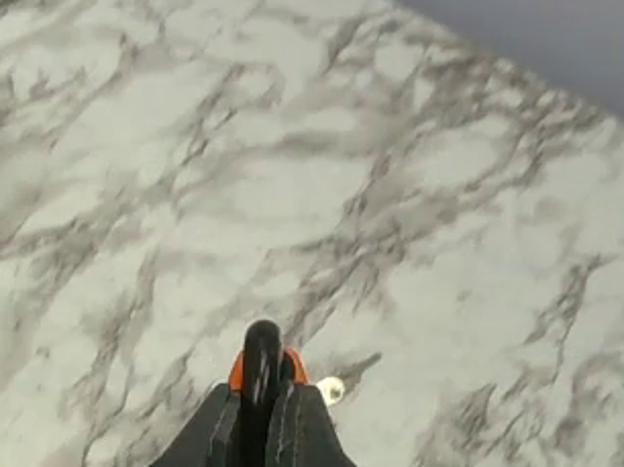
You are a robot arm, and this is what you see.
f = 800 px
Who's closer to the camera, point (559, 427) or point (578, 133)? Tell me briefly.
Of point (559, 427) and point (578, 133), nearest the camera position is point (559, 427).
Camera distance of point (243, 31)? Tell me briefly.
From the viewpoint of this photo, point (243, 31) is 68.5cm away.
So which is further, point (96, 98) or point (290, 404)? Tell me briefly.
Of point (96, 98) and point (290, 404), the one sitting further away is point (96, 98).
please estimate depth for point (41, 406)
Tell me briefly.
Point (41, 406) has a depth from the camera of 42.9cm.
Along the viewing direction, how far away is point (45, 404)? Tell me briefly.
The z-distance from the camera to point (45, 404) is 42.9cm.
Give an estimate of the distance between point (96, 98) and point (41, 406). Tell me briefly.
From point (96, 98) to point (41, 406) it is 26.5cm.
What's the straight distance from point (578, 133) over to point (290, 404)? Tell me briefly.
In the real scene, point (578, 133) and point (290, 404) are separated by 56.9cm, point to point.
